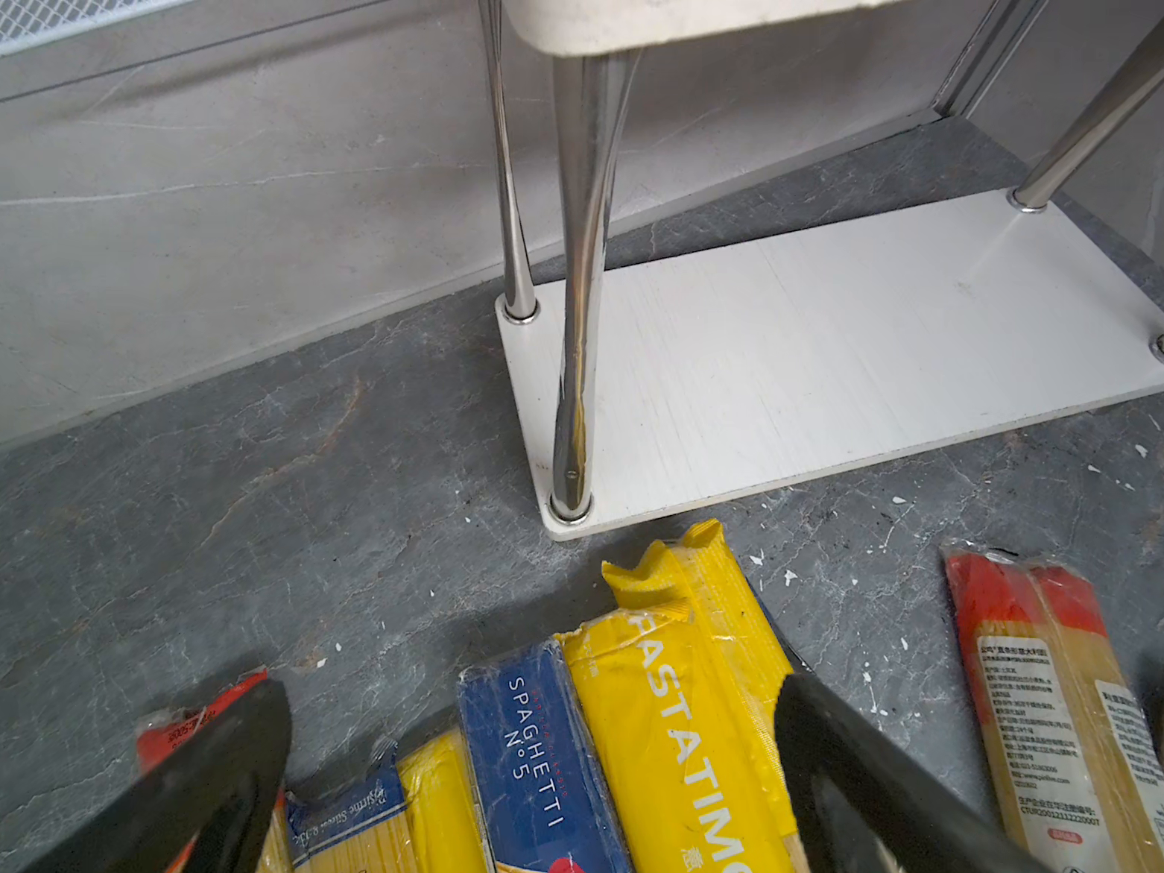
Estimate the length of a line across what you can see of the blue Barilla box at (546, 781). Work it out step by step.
Real span ≈ 6.7 cm
Edge pixels: (481, 803), (600, 764)
Span in the image = sqrt((600 - 481)^2 + (803 - 764)^2) = 125 px
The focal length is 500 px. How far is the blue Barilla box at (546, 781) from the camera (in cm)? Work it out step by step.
Distance from the camera = focal length * real span / span in the image = 500 * 6.7 / 125 = 26.8 cm
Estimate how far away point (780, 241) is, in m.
0.431
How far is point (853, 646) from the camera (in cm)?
34.8
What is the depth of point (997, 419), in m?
0.350
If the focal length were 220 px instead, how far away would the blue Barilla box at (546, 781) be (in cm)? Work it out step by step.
Distance from the camera = focal length * real span / span in the image = 220 * 6.7 / 125 = 11.8 cm
